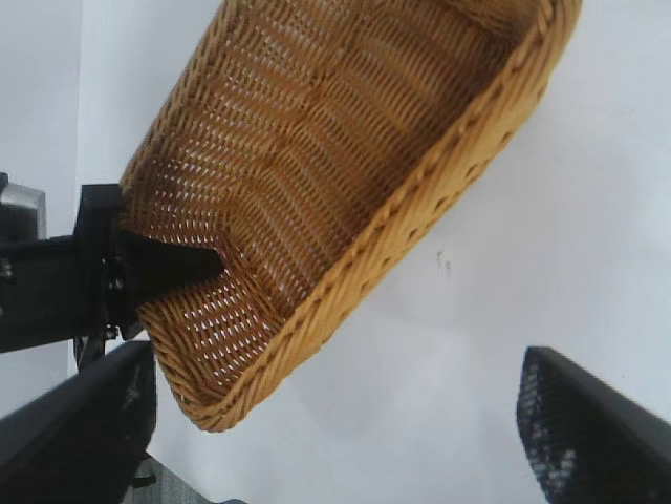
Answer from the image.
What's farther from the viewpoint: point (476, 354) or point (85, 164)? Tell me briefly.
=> Point (85, 164) is further.
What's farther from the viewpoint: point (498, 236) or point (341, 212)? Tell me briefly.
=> Point (341, 212) is further.
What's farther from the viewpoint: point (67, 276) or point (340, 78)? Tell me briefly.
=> Point (340, 78) is further.
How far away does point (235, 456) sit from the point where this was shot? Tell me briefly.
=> Close to 45.9cm.
